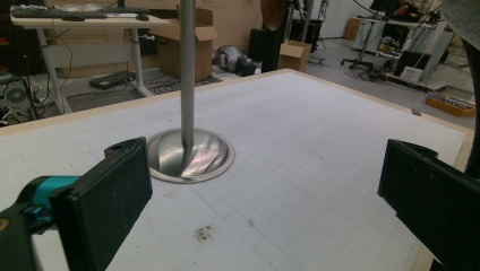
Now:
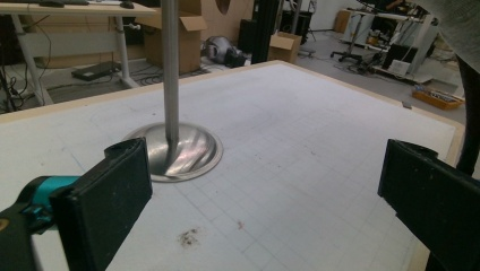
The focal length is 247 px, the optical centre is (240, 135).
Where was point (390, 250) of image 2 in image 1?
[394, 249]
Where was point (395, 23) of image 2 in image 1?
[407, 29]
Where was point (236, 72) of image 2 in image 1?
[246, 81]
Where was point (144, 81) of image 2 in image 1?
[157, 90]
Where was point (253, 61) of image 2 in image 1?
[263, 69]
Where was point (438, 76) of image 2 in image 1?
[453, 82]
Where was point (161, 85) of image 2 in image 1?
[177, 93]
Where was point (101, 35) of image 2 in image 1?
[117, 46]
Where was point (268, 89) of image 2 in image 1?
[278, 97]
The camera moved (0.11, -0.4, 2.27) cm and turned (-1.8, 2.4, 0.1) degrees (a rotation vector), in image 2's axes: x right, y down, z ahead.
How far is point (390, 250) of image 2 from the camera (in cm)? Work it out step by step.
In image 1: (394, 249)
Lens distortion: small
Corrected for the turn = (394, 249) rotated by (1.8, -2.4, -0.1) degrees = (378, 237)
Parallax in y = 237 - 250 = -13 px
Pixels from centre = 237 - 135 = 102 px
Depth = (focal length · move down - pixels from centre · move ahead) / parallax = (247 · (-0.4) - 102 · 2.27) / (-13) = (-98.8 - 231.54) / (-13) = -330.34 / (-13) = 25.4 cm
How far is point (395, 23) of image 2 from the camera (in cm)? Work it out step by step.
In image 1: (407, 29)
Lens distortion: small
Corrected for the turn = (407, 29) rotated by (1.8, -2.4, -0.1) degrees = (394, 22)
Parallax in x = 394 - 395 = -1 px, too small to triangulate
Depth ≈ 349.2 cm
